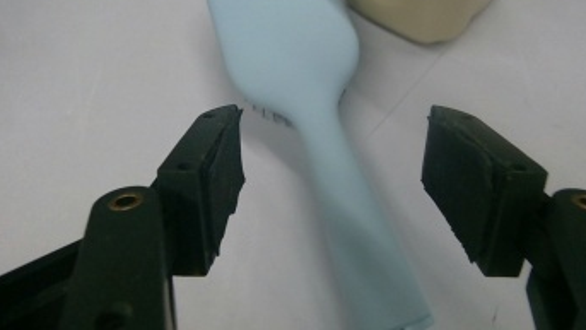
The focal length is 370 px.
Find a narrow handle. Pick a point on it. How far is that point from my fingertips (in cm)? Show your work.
Where the fingertips would meet: pixel (332, 146), depth ≈ 11.2 cm
Narrow handle: pixel (378, 282), depth ≈ 12.5 cm
Ahead = object depth − fingertip depth = 12.5 − 11.2 = 1.3 cm
Right of the fingertips ≈ 1.6 cm
Down from the fingertips ≈ 4.7 cm
Straight-line distance = √(ahead² + right² + down²) = √(1.3² + 1.6² + 4.7²) = 5.1 cm
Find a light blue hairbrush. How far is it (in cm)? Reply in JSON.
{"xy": [284, 29], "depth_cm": 18.7}
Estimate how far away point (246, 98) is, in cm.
19.0
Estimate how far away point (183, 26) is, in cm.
25.8
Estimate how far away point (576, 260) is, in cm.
5.6
